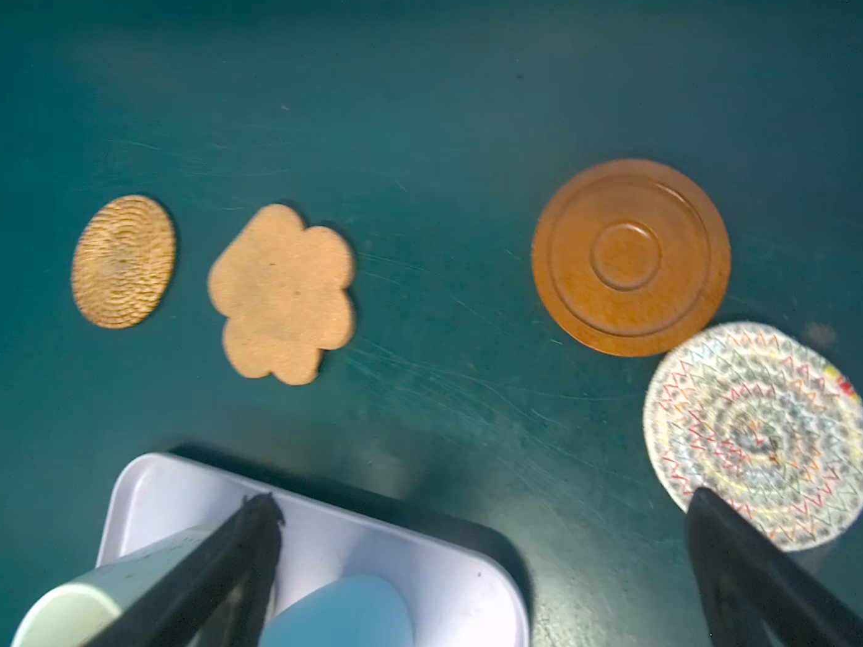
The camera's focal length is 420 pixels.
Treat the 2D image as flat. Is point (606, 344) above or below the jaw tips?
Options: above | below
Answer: above
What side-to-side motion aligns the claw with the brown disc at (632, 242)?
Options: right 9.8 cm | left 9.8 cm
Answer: right 9.8 cm
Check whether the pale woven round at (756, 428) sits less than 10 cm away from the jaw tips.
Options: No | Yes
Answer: No
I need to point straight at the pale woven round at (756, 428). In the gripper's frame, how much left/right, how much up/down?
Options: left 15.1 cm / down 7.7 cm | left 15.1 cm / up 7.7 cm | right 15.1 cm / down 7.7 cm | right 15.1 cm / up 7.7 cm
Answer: right 15.1 cm / down 7.7 cm
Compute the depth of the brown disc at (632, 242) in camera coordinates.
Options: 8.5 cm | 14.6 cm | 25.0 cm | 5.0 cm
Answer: 25.0 cm
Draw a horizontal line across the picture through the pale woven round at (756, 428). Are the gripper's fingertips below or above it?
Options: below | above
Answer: below
